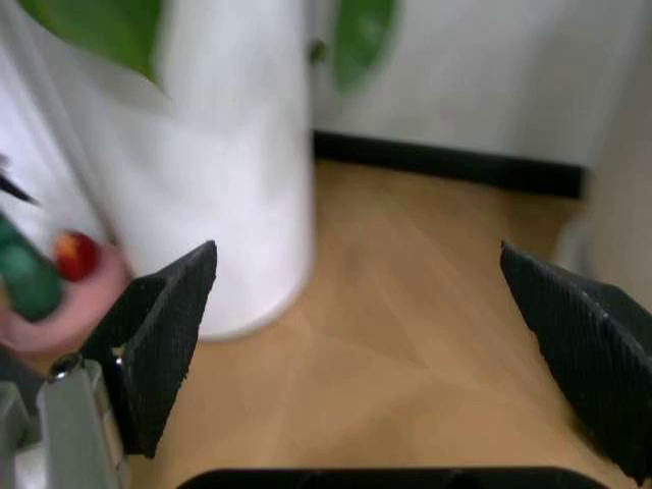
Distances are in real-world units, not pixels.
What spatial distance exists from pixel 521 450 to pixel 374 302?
0.265m

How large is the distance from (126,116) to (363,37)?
27.4 cm

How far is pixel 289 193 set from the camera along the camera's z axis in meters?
0.531

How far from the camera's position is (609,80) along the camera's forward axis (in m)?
0.604

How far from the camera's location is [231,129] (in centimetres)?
41.1

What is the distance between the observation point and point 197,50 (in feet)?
1.149

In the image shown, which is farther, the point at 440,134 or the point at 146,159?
the point at 440,134

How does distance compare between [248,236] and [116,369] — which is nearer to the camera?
[116,369]

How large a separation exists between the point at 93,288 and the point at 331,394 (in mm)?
498

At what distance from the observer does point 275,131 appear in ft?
1.504

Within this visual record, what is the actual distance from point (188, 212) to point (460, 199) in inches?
22.96

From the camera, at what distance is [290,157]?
0.505 meters

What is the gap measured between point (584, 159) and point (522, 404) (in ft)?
1.482

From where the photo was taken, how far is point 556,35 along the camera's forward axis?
0.610 meters

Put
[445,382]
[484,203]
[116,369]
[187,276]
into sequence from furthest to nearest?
[484,203]
[445,382]
[187,276]
[116,369]

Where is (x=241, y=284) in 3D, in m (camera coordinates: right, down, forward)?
(-0.126, 0.043, 0.522)

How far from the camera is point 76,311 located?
614 millimetres

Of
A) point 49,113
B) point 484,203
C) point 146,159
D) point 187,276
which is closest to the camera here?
point 187,276

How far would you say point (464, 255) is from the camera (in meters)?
0.639

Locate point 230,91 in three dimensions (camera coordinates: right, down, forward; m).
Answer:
(-0.107, -0.139, 0.389)

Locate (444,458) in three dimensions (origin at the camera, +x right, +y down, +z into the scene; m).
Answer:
(0.159, 0.204, 0.424)

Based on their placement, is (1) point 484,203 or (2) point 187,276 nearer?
(2) point 187,276

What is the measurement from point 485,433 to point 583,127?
52.2cm
